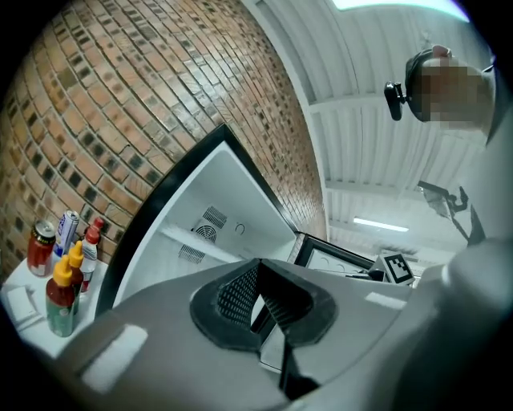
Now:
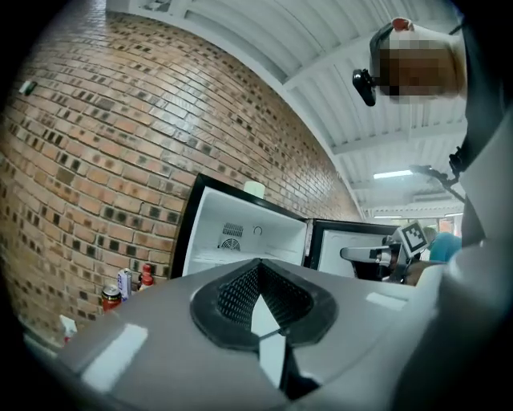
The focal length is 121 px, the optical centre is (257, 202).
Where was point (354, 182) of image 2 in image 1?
[333, 219]
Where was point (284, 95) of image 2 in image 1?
[306, 116]
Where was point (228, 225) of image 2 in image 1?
[212, 209]
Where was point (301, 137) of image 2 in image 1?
[306, 159]
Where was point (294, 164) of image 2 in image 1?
[292, 179]
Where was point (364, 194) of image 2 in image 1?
[337, 233]
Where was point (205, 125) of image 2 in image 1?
[229, 102]
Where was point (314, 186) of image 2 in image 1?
[300, 208]
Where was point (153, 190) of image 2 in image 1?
[146, 137]
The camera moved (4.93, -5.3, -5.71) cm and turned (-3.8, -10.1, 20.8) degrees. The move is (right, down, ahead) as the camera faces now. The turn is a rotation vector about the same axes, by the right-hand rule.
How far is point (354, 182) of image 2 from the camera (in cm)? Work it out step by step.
Match in image 1: (333, 219)
Lens distortion: too large to triangulate
Depth: about 289.2 cm
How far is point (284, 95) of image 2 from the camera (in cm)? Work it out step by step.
Match in image 1: (306, 116)
Lens distortion: too large to triangulate
Depth: about 103.8 cm
